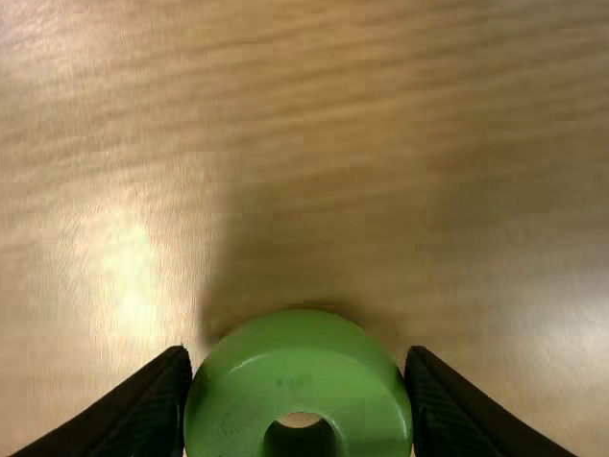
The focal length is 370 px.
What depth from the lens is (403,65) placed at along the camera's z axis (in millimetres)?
88

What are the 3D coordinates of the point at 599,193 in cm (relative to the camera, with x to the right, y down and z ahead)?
(7.8, -0.9, 9.9)

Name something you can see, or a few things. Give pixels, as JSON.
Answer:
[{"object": "light green ring", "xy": [299, 383]}]

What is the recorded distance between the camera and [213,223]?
3.73 inches

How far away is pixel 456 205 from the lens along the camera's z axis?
0.320 ft

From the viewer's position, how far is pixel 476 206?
0.10m

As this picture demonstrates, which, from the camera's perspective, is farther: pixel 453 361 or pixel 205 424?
pixel 453 361

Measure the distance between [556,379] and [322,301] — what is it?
0.256 feet

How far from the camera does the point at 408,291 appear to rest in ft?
0.34

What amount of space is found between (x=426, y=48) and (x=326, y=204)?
0.143 ft

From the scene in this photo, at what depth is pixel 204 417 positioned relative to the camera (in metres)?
0.08

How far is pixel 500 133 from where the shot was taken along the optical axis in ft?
0.31

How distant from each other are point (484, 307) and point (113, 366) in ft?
0.35

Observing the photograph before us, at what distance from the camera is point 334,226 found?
3.83 inches

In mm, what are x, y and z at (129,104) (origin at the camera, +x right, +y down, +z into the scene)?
(-41, -29, 86)

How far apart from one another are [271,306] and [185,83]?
6.1 centimetres

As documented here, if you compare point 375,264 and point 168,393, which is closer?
point 168,393

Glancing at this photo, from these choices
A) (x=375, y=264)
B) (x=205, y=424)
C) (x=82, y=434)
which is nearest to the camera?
(x=82, y=434)
